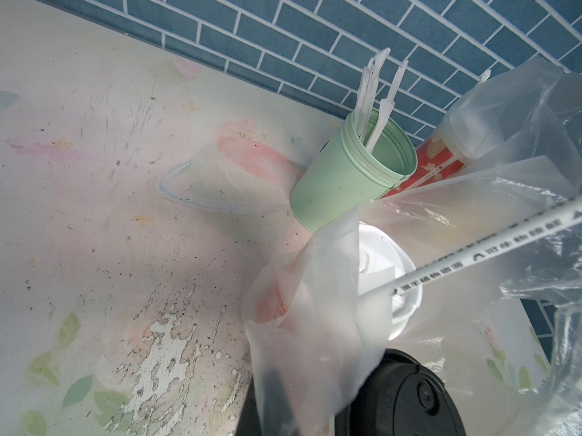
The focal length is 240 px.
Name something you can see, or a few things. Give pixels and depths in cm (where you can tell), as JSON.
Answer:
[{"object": "red white-lidded cup", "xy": [434, 158], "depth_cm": 41.6}, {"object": "white lid", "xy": [387, 276]}, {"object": "film", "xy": [310, 321]}]

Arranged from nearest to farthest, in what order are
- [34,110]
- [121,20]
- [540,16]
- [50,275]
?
[50,275]
[34,110]
[121,20]
[540,16]

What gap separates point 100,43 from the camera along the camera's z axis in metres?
0.38

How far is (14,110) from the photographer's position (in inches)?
10.70

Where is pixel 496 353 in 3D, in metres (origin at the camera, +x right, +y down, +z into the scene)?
(0.403, 0.253, 0.514)

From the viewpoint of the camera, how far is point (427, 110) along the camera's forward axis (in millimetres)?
686

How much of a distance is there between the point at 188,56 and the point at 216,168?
0.25 m

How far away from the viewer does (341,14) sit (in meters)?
0.47

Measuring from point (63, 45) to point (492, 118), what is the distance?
618mm

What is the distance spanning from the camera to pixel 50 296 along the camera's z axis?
0.21 m

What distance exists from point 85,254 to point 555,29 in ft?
2.88

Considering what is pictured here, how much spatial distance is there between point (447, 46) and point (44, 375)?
30.79 inches

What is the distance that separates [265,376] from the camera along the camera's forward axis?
0.08 metres

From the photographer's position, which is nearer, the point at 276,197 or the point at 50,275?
the point at 50,275

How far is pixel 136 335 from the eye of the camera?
0.773 feet

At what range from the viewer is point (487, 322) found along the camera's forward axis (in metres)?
0.54

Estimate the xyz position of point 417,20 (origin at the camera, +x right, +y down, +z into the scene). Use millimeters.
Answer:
(226, -337, 499)

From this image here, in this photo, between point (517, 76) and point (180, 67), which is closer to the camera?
point (517, 76)
